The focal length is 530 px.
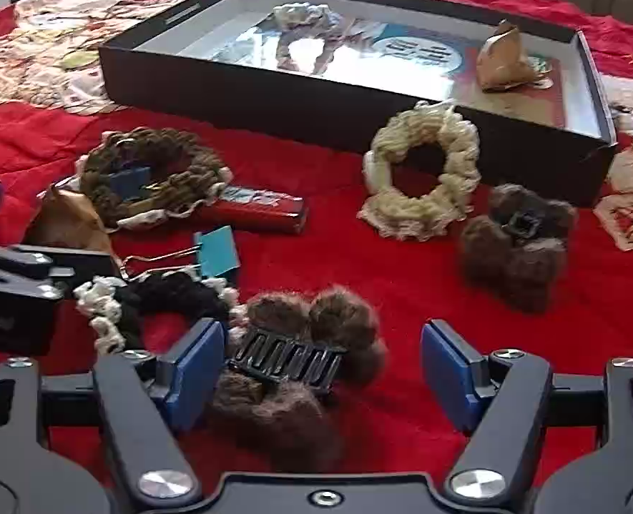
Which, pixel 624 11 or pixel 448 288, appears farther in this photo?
pixel 624 11

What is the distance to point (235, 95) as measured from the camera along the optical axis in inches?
11.82

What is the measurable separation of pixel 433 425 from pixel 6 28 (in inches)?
22.09

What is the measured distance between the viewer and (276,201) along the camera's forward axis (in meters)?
0.249

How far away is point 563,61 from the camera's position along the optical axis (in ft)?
1.309

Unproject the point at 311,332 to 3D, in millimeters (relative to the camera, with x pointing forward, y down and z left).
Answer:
(150, 21, 1)

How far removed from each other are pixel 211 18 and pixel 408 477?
452 mm

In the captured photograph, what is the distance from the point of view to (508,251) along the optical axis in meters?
0.210

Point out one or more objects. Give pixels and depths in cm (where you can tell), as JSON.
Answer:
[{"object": "red lighter", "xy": [260, 202], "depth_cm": 24.8}, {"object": "brown scrunchie", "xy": [151, 172]}, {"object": "black shallow box", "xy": [327, 104], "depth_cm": 28.3}, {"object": "cream scrunchie", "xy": [420, 172], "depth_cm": 28.3}, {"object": "teal binder clip", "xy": [217, 251], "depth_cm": 22.3}]

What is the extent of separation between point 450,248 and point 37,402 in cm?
20.0

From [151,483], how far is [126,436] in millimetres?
12

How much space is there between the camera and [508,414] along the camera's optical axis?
0.075m

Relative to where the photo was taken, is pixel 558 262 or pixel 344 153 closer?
pixel 558 262

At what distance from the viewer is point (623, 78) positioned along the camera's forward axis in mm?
407

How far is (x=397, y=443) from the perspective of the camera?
167 millimetres

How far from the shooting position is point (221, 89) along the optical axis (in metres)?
0.300

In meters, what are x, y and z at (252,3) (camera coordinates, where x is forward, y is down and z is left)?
(0.469, -0.243, 0.063)

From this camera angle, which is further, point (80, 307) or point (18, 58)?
point (18, 58)
